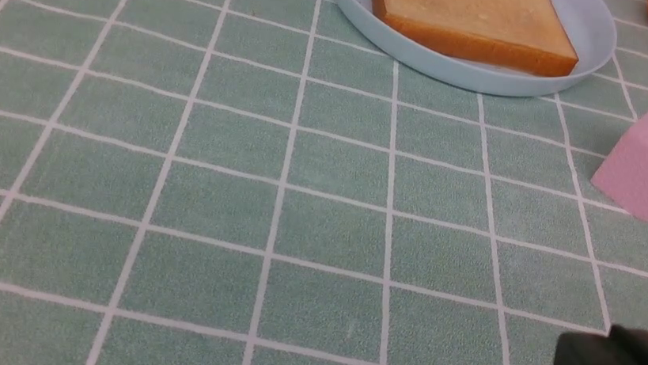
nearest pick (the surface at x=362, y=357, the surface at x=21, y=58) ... the surface at x=362, y=357
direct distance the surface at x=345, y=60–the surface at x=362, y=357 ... 181 mm
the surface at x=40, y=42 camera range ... 314 mm
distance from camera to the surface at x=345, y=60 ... 375 mm
